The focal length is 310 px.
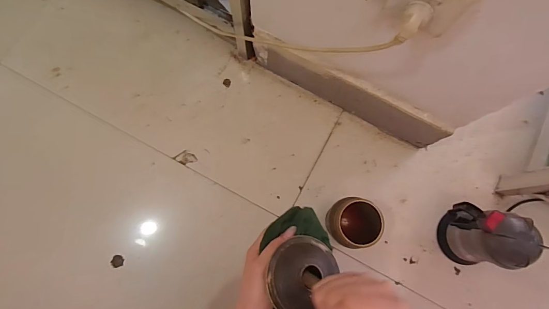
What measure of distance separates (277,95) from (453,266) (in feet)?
1.853

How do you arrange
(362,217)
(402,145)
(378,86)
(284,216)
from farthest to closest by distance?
(402,145), (362,217), (378,86), (284,216)

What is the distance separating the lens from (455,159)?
2.438ft

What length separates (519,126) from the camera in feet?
2.513

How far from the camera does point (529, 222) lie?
1.766 ft

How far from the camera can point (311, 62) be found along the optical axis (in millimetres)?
650

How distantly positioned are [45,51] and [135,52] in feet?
0.771

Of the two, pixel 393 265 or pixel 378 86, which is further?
pixel 393 265

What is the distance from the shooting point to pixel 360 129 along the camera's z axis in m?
0.751

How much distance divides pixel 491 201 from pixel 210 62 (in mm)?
756

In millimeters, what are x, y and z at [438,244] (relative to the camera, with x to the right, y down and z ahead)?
(372, 204, 702)

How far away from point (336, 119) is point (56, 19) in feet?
2.455

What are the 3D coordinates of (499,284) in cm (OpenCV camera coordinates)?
(50.0, 28.9, 68.7)

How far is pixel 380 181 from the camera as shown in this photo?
2.404ft

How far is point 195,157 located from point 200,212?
13.0 centimetres

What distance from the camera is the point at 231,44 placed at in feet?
2.566

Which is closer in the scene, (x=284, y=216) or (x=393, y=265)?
(x=284, y=216)

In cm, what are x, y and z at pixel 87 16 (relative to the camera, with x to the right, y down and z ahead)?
(-47.6, -35.1, 78.4)

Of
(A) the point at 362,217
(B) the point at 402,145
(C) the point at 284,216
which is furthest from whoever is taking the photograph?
(B) the point at 402,145

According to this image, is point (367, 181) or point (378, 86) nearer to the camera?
point (378, 86)

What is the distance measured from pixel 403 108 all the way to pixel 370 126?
0.133 meters

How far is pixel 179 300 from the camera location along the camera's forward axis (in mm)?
656

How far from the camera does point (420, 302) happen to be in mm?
670
